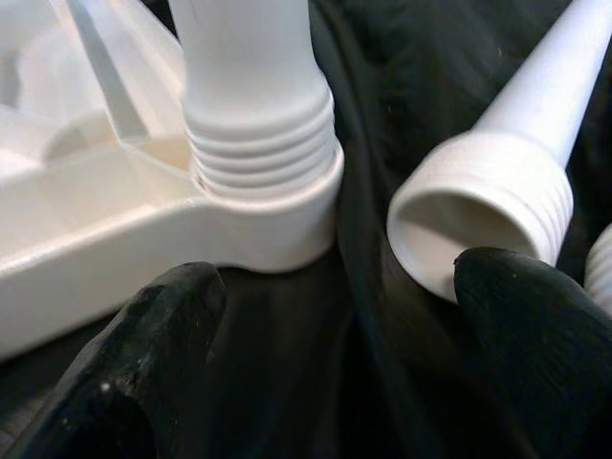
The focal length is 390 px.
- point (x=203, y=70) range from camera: 4.0 inches
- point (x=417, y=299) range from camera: 4.9 inches
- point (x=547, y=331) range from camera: 2.6 inches
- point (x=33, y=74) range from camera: 9.5 inches
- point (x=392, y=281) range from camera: 5.0 inches
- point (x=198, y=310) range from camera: 3.2 inches
